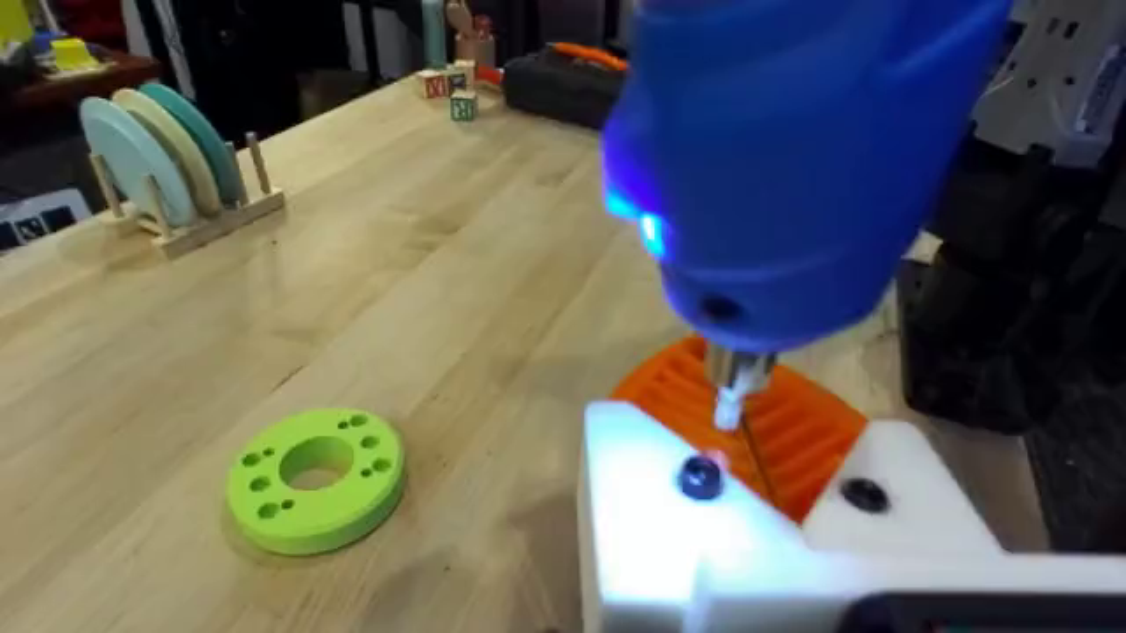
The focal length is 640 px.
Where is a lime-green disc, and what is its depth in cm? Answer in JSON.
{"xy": [303, 512], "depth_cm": 31.4}
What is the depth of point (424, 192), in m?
0.664
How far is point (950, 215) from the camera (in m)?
0.385
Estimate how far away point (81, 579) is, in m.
0.303
